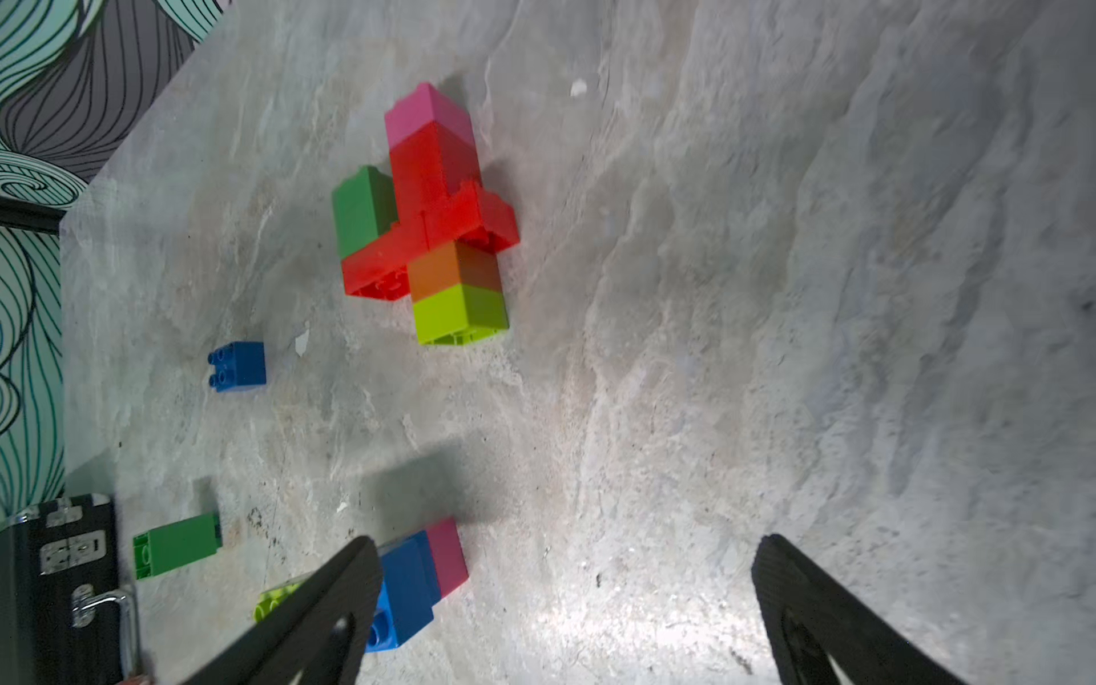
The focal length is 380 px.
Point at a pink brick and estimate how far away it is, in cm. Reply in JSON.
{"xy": [424, 108], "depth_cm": 19.6}
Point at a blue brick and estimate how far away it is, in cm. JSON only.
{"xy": [237, 360], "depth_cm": 28.7}
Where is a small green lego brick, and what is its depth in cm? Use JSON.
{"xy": [363, 201], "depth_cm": 21.4}
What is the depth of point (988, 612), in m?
0.121
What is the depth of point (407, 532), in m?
0.226
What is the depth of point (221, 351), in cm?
29.0
